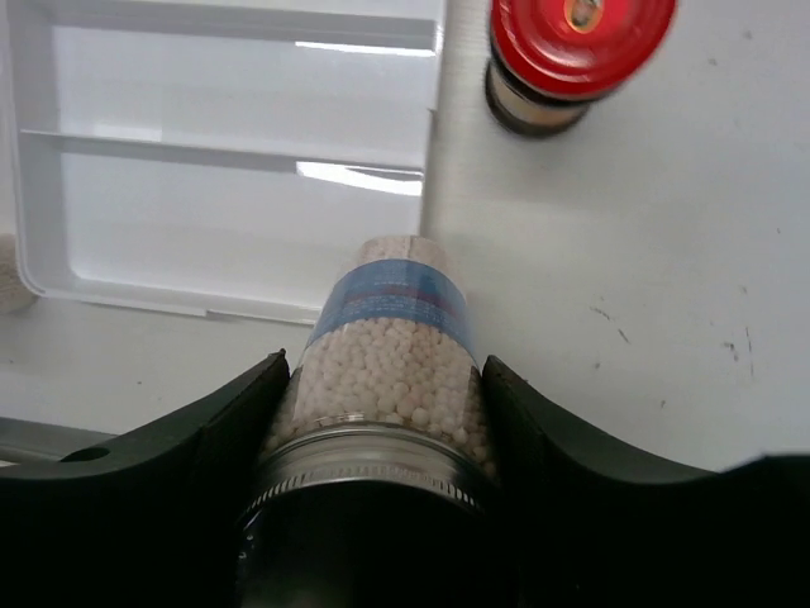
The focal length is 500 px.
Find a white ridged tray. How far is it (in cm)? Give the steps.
Location: (209, 152)
Edges: (14, 161), (425, 161)
Span in the image = 425 - 14 = 411 px
Physical span ~ 26.5 cm
Distance from the camera = focal length * physical span / span in the image = 500 * 26.5 / 411 = 32.2 cm
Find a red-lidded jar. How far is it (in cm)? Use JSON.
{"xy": [563, 53], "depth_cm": 17.8}
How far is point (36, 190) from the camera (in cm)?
32.9
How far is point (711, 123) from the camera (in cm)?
29.4
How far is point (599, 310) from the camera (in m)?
0.33
